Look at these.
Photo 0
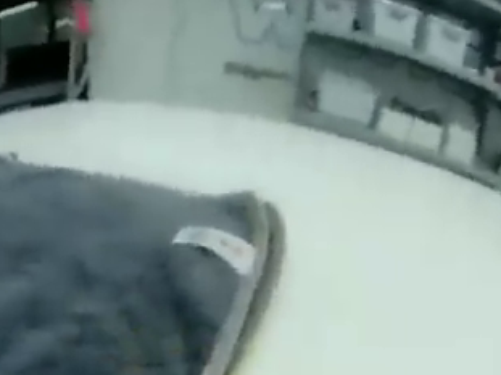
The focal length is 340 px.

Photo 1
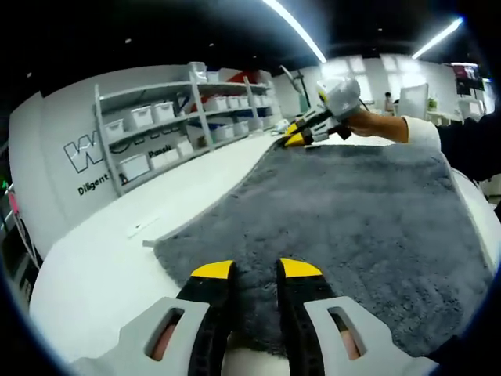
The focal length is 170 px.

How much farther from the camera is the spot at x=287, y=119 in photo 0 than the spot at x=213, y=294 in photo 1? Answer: 2651mm
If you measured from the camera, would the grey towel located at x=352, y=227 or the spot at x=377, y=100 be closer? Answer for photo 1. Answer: the grey towel located at x=352, y=227
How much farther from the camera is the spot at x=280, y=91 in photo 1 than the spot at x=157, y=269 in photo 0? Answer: 5278mm
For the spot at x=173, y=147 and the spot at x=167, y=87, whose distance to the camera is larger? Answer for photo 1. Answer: the spot at x=173, y=147
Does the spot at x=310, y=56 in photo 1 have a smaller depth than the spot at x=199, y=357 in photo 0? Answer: no
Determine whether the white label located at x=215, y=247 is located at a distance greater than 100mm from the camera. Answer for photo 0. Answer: yes
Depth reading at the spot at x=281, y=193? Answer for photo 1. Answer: 213mm
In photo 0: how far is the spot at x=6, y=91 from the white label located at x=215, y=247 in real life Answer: 2567mm
